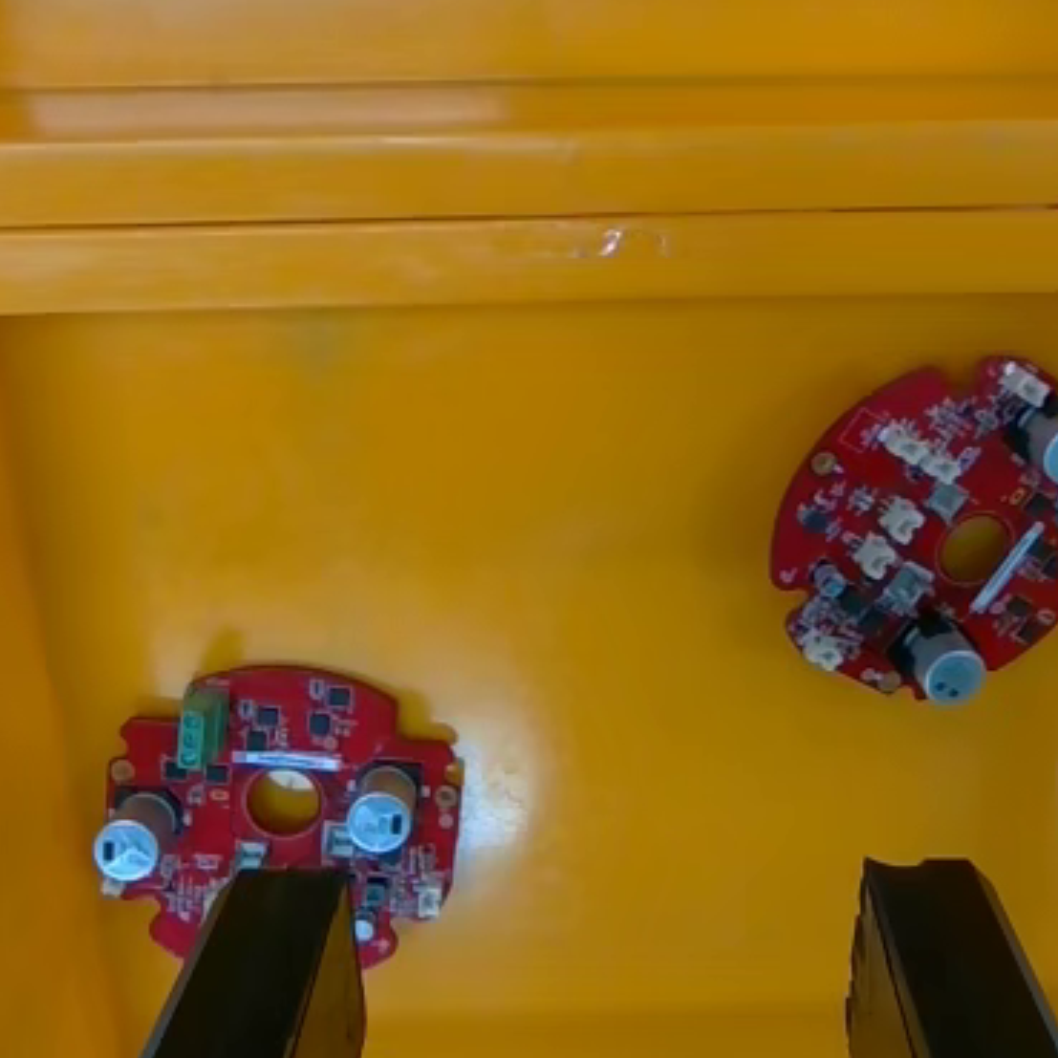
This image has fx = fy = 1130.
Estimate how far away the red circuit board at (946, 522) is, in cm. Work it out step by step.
Actual size ≈ 9.0 cm
Endpoints: (852, 675), (1040, 370)
Apparent size = √((1040 − 852)² + (675 − 370)²) = 358 px
Distance from the camera = focal length × actual size / apparent size = 1130 × 9.0 / 358 = 28.4 cm
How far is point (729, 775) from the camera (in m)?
0.30
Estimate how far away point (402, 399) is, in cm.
26.9
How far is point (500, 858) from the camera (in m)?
0.31
